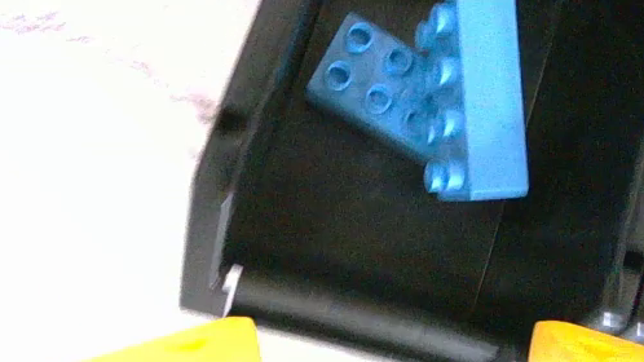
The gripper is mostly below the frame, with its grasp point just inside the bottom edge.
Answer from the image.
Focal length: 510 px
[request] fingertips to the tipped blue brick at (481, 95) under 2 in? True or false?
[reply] false
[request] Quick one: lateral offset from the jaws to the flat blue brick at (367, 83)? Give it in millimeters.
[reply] left by 11
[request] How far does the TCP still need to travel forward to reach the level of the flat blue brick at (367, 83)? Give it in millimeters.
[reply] 109
